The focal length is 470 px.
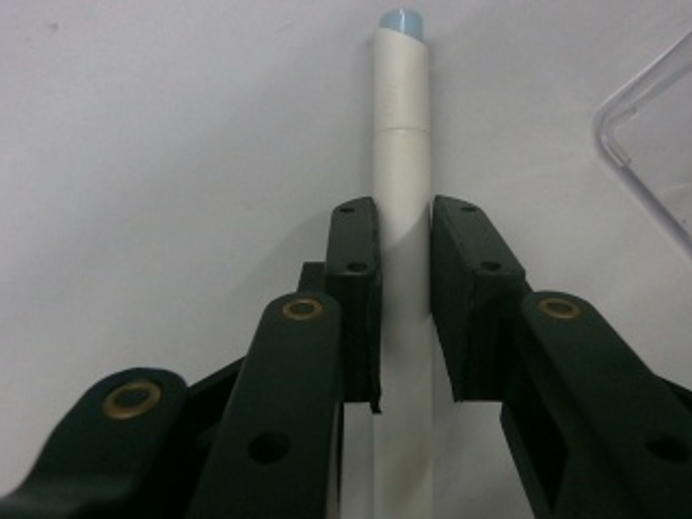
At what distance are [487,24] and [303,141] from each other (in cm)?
5.4

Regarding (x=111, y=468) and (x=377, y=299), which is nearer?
(x=111, y=468)

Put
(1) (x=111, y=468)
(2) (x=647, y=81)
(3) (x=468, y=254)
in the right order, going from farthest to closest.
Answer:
(2) (x=647, y=81), (3) (x=468, y=254), (1) (x=111, y=468)

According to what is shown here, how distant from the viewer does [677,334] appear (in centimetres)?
10.2

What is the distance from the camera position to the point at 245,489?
1.78 inches

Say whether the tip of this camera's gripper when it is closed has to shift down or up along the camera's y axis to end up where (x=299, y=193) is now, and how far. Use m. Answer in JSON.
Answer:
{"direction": "up", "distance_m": 0.018}

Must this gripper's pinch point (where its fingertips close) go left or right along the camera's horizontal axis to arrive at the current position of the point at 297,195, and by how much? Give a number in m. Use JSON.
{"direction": "left", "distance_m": 0.027}

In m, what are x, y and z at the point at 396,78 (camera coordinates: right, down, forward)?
(0.010, -0.037, 0.096)

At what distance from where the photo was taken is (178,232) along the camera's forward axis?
0.386 ft

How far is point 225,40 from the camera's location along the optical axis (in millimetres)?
121

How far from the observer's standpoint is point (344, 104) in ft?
0.380

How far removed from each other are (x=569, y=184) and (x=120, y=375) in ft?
0.326

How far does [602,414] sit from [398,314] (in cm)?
4.5

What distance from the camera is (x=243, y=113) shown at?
118mm

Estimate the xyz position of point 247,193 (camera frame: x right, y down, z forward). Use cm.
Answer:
(-2.4, -1.6, 11.6)

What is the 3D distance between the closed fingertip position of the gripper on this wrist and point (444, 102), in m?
0.041

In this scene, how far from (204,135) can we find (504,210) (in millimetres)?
76

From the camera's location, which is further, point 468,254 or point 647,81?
point 647,81

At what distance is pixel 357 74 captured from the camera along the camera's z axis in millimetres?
116

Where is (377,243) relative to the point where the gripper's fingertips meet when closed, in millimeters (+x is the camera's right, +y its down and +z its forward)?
(-10, -5, -22)

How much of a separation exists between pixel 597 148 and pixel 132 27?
121 millimetres

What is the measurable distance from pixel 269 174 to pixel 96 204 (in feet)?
0.147

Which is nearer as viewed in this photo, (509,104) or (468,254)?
(468,254)

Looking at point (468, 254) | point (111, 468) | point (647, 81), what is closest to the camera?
point (111, 468)

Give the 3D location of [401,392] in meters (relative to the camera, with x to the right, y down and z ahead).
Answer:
(0.011, 0.026, 0.091)

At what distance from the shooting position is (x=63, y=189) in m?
0.122

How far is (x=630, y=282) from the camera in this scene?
0.104 m
